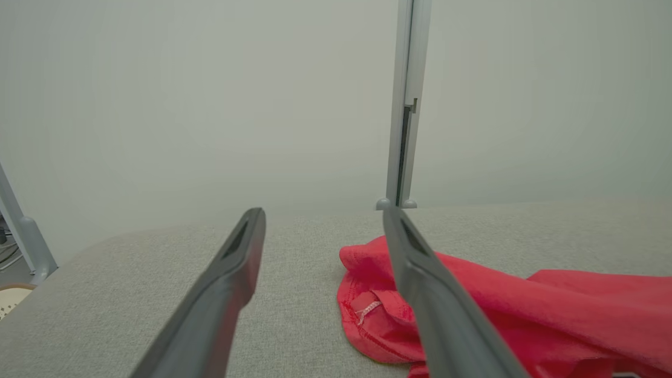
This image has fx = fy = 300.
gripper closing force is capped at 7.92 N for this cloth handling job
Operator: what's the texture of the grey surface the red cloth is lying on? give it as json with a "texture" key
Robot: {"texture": "fine speckled, fabric-like"}
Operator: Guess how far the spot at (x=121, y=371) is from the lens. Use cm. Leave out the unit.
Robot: 22.5
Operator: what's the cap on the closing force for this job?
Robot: 7.92 N
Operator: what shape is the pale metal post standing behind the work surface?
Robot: it's a long, narrow, straight upright bar.
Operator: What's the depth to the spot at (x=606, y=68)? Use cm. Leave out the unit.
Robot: 69.5
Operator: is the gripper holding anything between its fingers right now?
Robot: no, nothing between them
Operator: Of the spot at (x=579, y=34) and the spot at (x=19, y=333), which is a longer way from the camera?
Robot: spot at (x=579, y=34)
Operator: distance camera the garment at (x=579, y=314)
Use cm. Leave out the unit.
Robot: 19.6
